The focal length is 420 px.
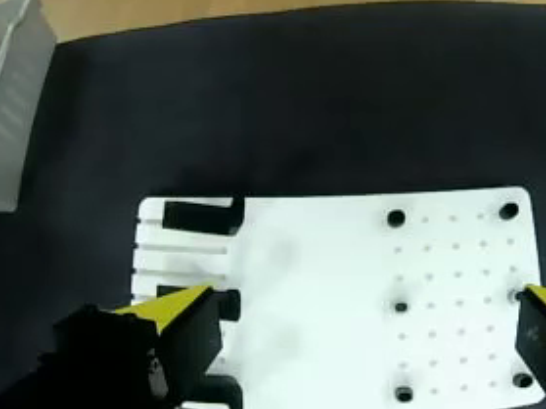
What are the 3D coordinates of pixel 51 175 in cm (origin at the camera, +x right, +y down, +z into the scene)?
(-22.2, -2.0, 37.0)

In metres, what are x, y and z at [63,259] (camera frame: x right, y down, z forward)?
(-0.192, 0.054, 0.340)

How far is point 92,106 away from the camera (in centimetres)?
38.0

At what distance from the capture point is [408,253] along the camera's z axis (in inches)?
10.56

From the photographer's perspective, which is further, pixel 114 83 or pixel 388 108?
pixel 114 83

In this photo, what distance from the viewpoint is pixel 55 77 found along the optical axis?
0.410 m

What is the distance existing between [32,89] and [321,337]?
0.385m

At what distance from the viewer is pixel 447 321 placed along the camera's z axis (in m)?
0.249

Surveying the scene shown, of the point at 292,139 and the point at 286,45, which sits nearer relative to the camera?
the point at 292,139

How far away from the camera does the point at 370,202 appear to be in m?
0.284

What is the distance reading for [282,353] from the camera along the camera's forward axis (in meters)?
0.271

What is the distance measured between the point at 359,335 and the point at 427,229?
8.6cm

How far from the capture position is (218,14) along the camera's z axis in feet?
4.438

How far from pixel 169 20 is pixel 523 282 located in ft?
4.861

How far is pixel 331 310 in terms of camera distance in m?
0.271

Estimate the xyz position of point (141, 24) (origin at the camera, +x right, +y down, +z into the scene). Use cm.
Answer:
(-53.9, -65.3, 143.7)

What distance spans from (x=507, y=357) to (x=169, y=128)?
31.7 centimetres

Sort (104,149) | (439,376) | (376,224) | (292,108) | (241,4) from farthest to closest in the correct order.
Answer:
1. (241,4)
2. (104,149)
3. (292,108)
4. (376,224)
5. (439,376)

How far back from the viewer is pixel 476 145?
280mm

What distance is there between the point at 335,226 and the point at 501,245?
117 mm

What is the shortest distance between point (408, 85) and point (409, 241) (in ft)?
0.420

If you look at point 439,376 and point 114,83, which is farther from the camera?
point 114,83

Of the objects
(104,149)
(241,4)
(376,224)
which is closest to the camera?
(376,224)
